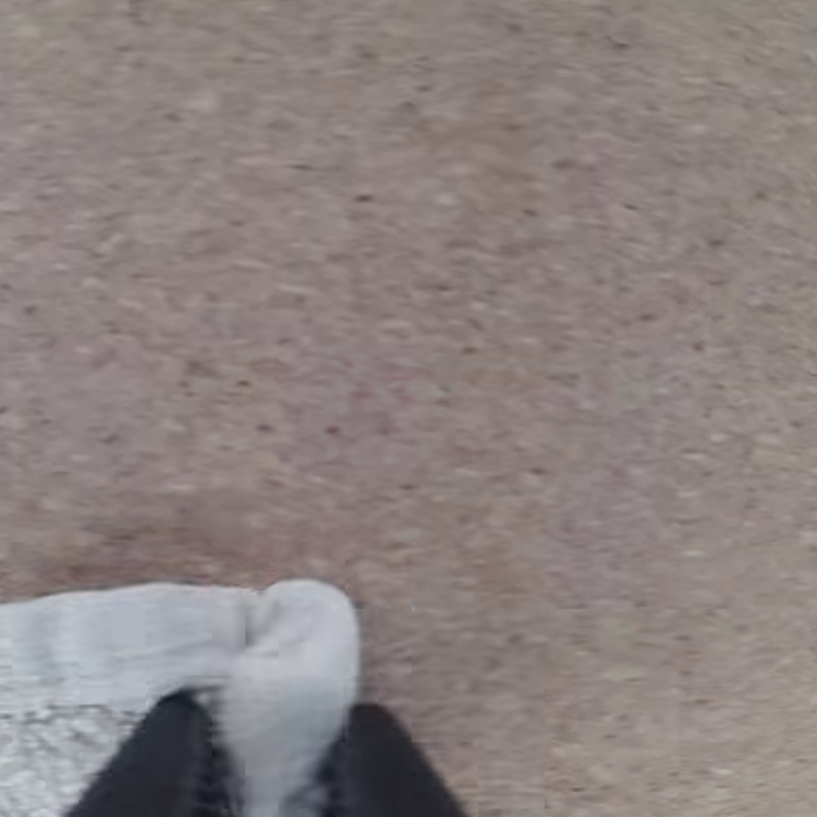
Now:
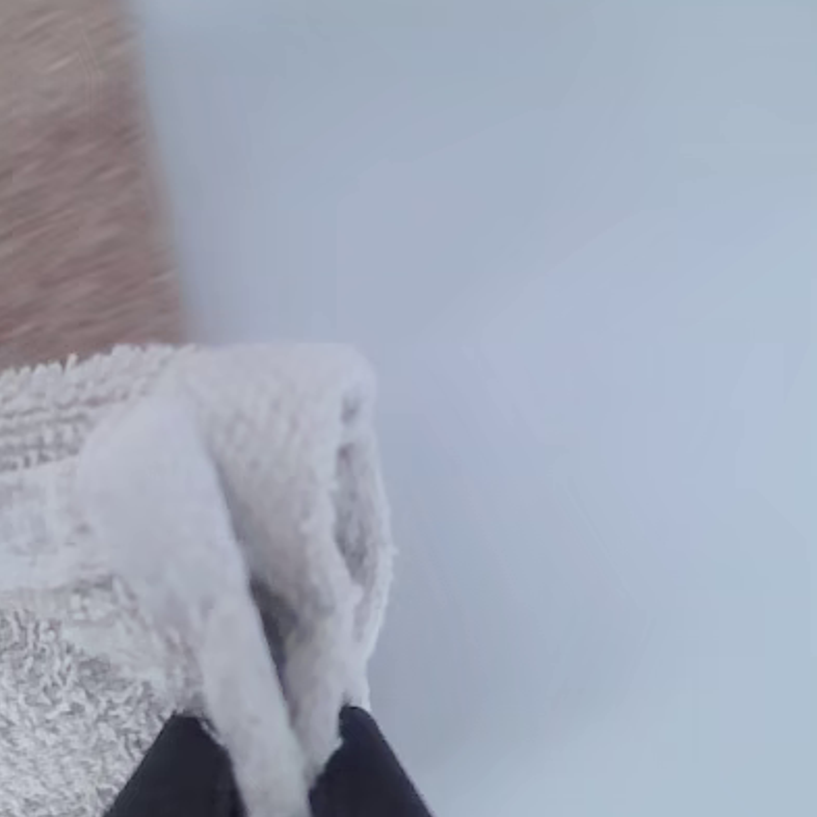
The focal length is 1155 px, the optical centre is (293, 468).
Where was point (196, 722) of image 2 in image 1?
on the gripper
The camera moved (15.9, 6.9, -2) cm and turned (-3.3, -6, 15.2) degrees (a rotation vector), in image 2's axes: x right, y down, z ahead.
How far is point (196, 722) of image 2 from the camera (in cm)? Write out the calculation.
Same point in image 1: it moves with the camera, so can't triangulate
Estimated depth ≈ 8.8 cm
